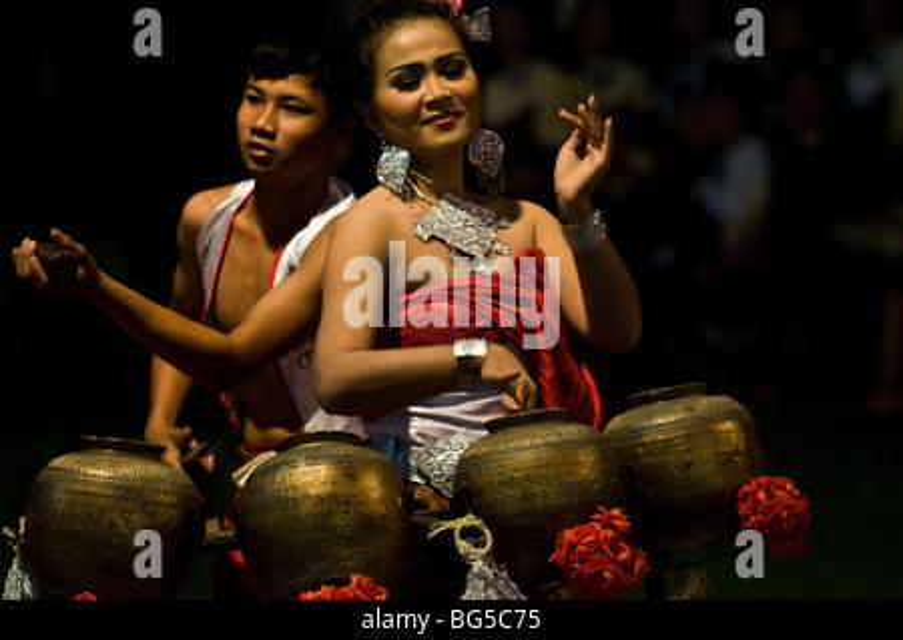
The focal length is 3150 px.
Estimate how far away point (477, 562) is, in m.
5.99
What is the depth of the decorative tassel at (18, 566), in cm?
646.5
